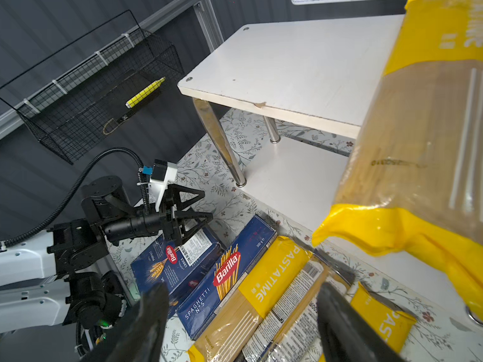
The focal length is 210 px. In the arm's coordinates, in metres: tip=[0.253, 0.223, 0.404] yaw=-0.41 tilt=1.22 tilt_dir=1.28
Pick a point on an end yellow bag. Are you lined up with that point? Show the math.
End yellow bag: pixel (421, 199)
Where the gripper would land if lowered straight down: (306, 354)
Error right in the image: about 0.091 m
Error up in the image: about 0.035 m
Image right, in the arm's axes = (cos(yaw), sin(yaw)) = (cos(-0.41), sin(-0.41)) = (0.917, -0.399)
Image up, in the arm's axes = (-sin(yaw), cos(yaw)) = (0.399, 0.917)
Move = error right * image right + error up * image up = 0.091 * (0.917, -0.399) + 0.035 * (0.399, 0.917) = (0.097, -0.004) m
Target = tip + move = (0.253, 0.223) + (0.097, -0.004) = (0.350, 0.219) m
Length of the move = sqrt(0.097^2 + (-0.004)^2) = 0.097 m
Lined up (within 0.02 m)? 0.097 >= 0.02, so no
